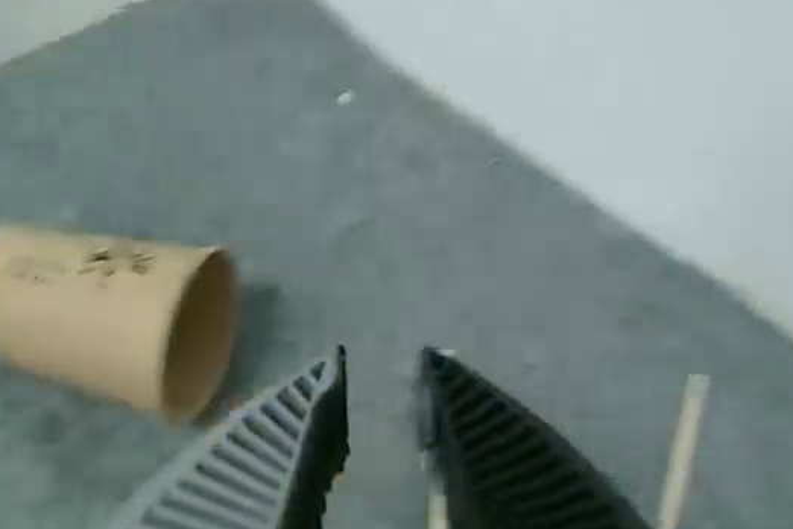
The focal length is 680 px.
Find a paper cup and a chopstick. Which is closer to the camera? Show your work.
Paper cup: at (91, 315), depth ≈ 27.0 cm
Chopstick: at (681, 443), depth ≈ 35.4 cm
Compare the depths: 27.0 < 35.4
Closer: paper cup
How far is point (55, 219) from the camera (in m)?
0.338
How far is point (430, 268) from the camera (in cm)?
37.3
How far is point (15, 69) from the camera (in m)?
0.386
